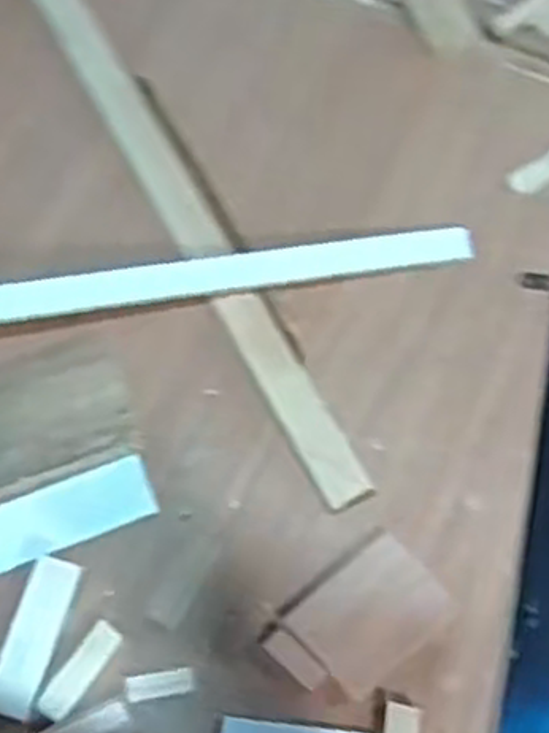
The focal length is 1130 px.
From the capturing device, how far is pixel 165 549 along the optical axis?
0.706 m

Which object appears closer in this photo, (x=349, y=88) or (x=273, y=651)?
(x=273, y=651)

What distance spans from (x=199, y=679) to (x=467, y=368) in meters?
0.273

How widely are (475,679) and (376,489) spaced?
13.1 centimetres

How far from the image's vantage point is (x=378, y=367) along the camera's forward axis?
29.88 inches

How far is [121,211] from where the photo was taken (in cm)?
81.3

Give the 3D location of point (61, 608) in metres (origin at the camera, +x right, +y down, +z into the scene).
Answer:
(-0.128, 0.146, 0.672)

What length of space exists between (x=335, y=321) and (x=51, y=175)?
23.5 cm

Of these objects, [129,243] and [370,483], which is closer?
[370,483]

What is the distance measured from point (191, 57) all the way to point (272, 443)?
32.6 cm

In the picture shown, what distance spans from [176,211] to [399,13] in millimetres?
249

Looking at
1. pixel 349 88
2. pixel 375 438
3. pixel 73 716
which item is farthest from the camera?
pixel 349 88

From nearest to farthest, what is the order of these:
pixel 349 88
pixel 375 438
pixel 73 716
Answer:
1. pixel 73 716
2. pixel 375 438
3. pixel 349 88

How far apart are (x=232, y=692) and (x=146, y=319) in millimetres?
250

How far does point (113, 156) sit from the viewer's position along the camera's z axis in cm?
82.8

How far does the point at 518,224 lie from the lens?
2.671 feet

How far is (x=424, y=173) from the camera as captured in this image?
82.8 centimetres

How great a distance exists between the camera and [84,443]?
28.70 inches

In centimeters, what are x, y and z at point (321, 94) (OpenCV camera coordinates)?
(3.5, -20.3, 85.4)

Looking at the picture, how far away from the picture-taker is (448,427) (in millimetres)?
746

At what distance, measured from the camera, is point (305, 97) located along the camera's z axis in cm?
85.4

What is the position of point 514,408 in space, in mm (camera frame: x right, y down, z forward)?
(159, 28, 753)
